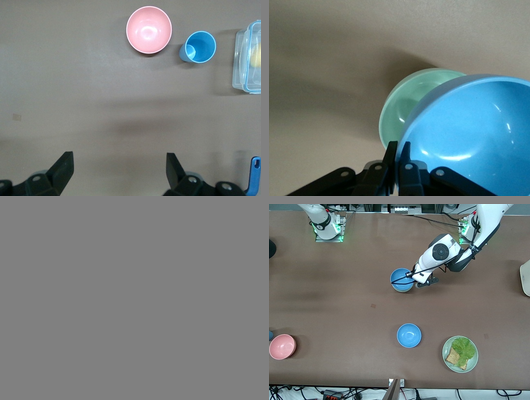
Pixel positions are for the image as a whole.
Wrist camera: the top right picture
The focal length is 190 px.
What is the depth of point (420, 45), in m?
0.24
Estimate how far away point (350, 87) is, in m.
0.25
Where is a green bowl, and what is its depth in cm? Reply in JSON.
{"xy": [405, 103], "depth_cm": 23.7}
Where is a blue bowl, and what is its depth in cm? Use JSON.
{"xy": [487, 132], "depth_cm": 16.6}
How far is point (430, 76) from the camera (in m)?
0.23
